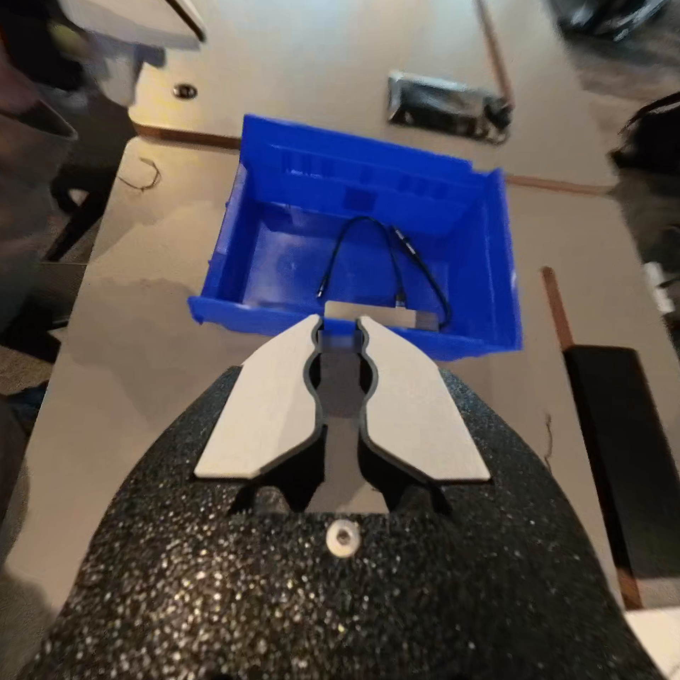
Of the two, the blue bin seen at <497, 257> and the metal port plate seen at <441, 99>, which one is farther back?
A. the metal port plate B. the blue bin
A. the metal port plate
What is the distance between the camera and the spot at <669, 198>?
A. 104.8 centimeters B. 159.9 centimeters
B. 159.9 centimeters
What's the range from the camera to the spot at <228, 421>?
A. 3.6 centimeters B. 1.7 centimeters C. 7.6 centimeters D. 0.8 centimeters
C. 7.6 centimeters
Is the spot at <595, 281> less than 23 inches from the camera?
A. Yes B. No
A. Yes
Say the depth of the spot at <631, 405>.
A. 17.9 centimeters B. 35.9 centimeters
B. 35.9 centimeters
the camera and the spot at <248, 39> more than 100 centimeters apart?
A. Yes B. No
B. No
